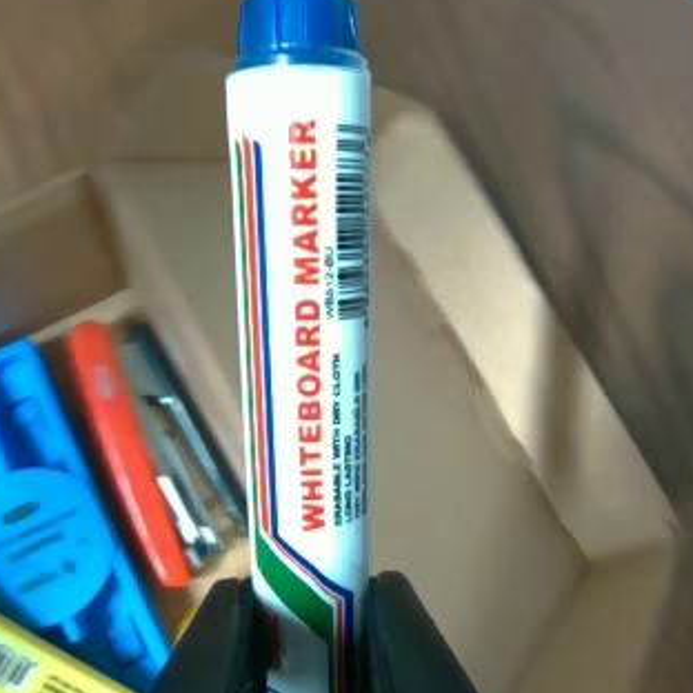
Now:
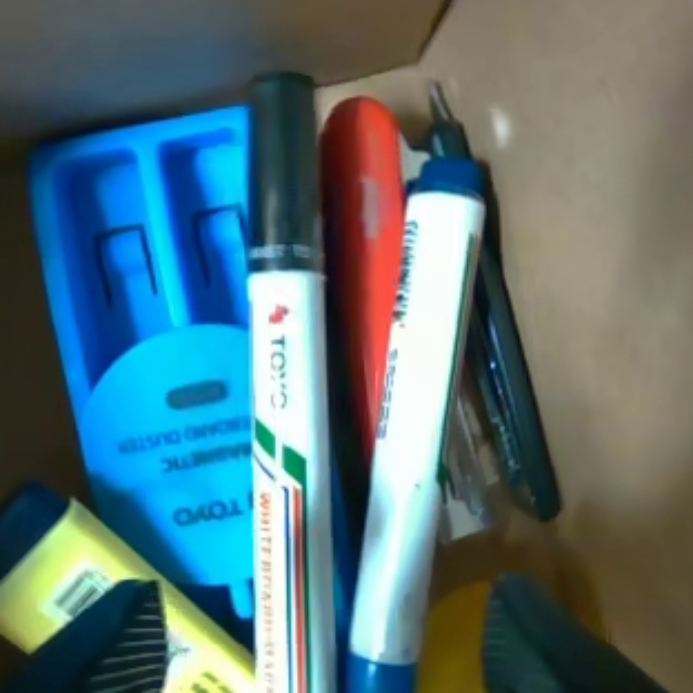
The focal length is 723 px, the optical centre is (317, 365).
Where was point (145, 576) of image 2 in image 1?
[4, 625]
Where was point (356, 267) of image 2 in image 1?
[103, 417]
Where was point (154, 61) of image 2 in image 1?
out of view
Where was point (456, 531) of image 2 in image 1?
[205, 560]
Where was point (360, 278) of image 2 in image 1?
[106, 423]
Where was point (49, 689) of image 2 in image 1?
on the gripper
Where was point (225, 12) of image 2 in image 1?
out of view
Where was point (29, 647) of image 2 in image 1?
out of view
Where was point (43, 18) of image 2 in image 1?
out of view
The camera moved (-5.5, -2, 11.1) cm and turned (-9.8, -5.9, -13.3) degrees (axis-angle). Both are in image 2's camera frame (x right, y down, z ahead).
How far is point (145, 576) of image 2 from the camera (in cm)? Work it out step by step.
In image 1: (4, 625)
Lens distortion: small
Corrected for the turn = (4, 625) rotated by (9.8, 5.9, 13.3) degrees = (65, 422)
Shift in y = 422 − 576 = -154 px
Pixels from centre = 422 − 365 = 57 px
Depth = (focal length × move down − pixels from centre × move ahead) / shift = (723 × (-2) − 57 × 11.1) / (-154) = (-1446 − 632.7) / (-154) = -2078.7 / (-154) = 13.5 cm
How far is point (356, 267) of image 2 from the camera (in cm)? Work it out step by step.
In image 1: (103, 417)
Lens distortion: small
Corrected for the turn = (103, 417) rotated by (9.8, 5.9, 13.3) degrees = (188, 253)
Shift in x = 188 − 356 = -168 px
Pixels from centre = 188 − 317 = -129 px
Depth = (focal length × move right − pixels from centre × move ahead) / shift = (723 × (-5.5) − (-129) × 11.1) / (-168) = (-3976.5 − (-1431.9)) / (-168) = -2544.6 / (-168) = 15.1 cm
